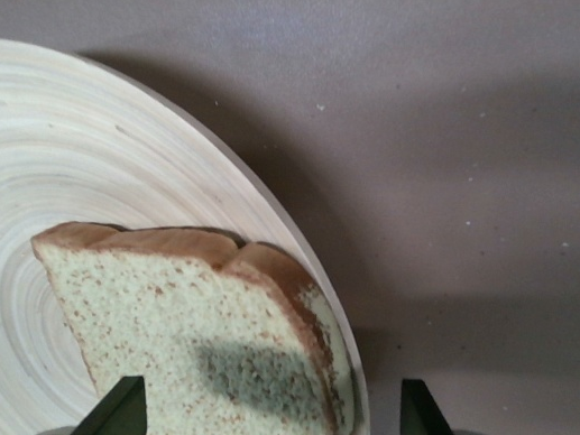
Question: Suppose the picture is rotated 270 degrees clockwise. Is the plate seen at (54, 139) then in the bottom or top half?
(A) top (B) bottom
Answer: B

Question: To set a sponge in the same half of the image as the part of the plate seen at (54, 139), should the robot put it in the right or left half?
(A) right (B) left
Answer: B

